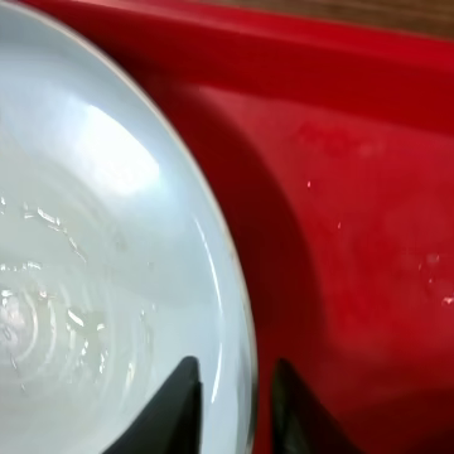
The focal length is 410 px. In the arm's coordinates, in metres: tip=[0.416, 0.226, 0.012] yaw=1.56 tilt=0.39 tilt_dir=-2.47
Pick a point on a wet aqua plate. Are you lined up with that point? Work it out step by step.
Wet aqua plate: pixel (24, 252)
Spot straight below the gripper: (245, 356)
Offset right in the image ≈ -0.073 m
Offset up in the image ≈ 0.021 m
Image right, in the arm's axes = (cos(yaw), sin(yaw)) = (cos(1.56), sin(1.56)) = (0.011, 1.000)
Image up, in the arm's axes = (-sin(yaw), cos(yaw)) = (-1.000, 0.011)
Move = offset right × image right + offset up × image up = -0.073 × (0.011, 1.000) + 0.021 × (-1.000, 0.011) = (-0.022, -0.073) m
New position = tip + move = (0.416, 0.226) + (-0.022, -0.073) = (0.394, 0.153) m
Distance to move = √((-0.022)² + (-0.073)²) = 0.076 m
Lined up (within 0.02 m)? 0.076 ≥ 0.02, so no
